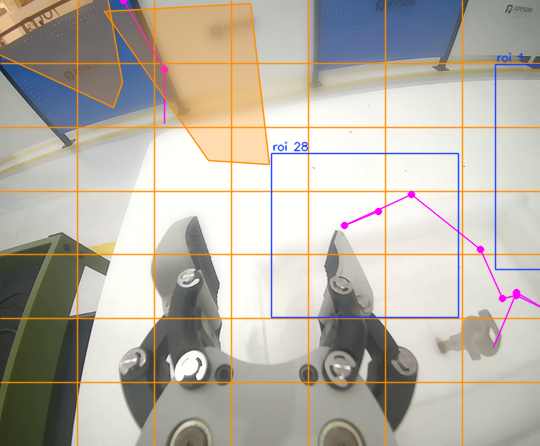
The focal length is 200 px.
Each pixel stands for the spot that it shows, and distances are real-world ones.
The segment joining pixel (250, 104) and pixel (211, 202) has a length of 224 cm.
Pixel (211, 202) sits 26 cm from the camera.
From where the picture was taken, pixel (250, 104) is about 208 cm away.
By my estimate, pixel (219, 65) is 194 cm from the camera.
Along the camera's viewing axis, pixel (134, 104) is 214 cm out.
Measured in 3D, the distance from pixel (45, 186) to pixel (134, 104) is 126 cm.
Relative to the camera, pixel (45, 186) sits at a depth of 187 cm.
